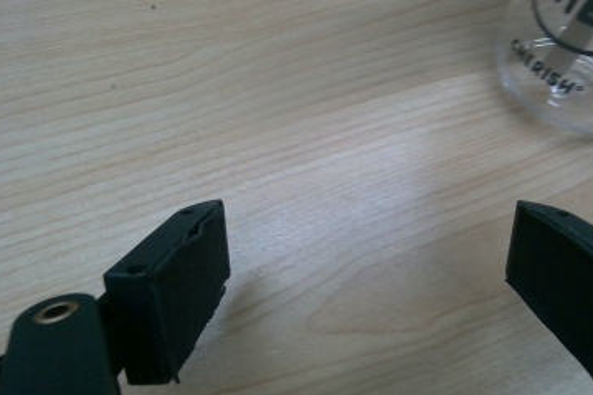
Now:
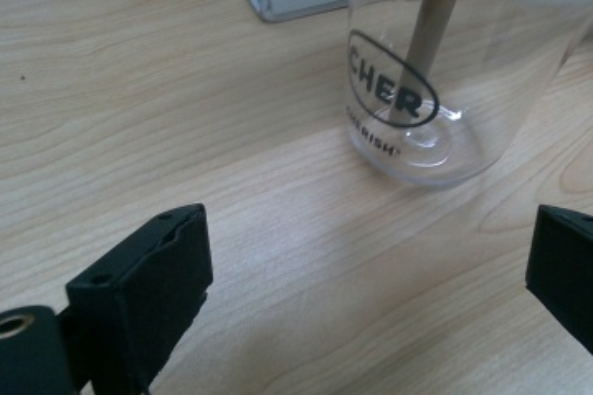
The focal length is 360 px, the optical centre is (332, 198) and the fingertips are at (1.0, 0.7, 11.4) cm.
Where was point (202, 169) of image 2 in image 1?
[338, 104]
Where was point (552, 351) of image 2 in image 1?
out of view
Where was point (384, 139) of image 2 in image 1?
[564, 74]
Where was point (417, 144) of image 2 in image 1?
out of view
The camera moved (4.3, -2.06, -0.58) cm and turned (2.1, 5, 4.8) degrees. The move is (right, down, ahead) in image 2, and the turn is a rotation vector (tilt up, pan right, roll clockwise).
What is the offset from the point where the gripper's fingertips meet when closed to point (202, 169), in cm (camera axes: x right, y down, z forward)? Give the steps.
Match in image 1: (338, 104)
Lens distortion: small
With the camera's turn undone = (338, 104) rotated by (-2.1, -5, -4.8) degrees = (299, 119)
Disparity in x = 299 − 202 = 97 px
Pixels from centre = 299 − 332 = -33 px
Depth = (focal length × move right − pixels from centre × move ahead) / disparity = (360 × 4.3 − (-33) × (-0.58)) / 97 = (1548 − 19.14) / 97 = 1528.86 / 97 = 15.8 cm
Right of the camera = (x − centre x) × depth / focal length = (202 − 332) × 15.8 / 360 = -5.7 cm
Down from the camera = (y − centre y) × depth / focal length = (169 − 198) × 15.8 / 360 = -1.3 cm
From the fingertips = (right, down, depth) − fingertips = (-5.7, -1.3, 15.8) − (1.0, 0.7, 11.4) = (-6.7, -2.0, 4.4) cm
Would the fingertips close on that exact spot? no
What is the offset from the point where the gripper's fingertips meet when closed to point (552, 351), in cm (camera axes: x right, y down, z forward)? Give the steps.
Match in image 1: out of view, so can't triangulate
Depth ≈ 12.0 cm
Right of the camera = (x − centre x) × depth / focal length = (552 − 332) × 12.0 / 360 = 7.3 cm
Down from the camera = (y − centre y) × depth / focal length = (351 − 198) × 12.0 / 360 = 5.1 cm
From the fingertips = (right, down, depth) − fingertips = (7.3, 5.1, 12.0) − (1.0, 0.7, 11.4) = (6.3, 4.4, 0.6) cm
Would the fingertips close on that exact spot? no
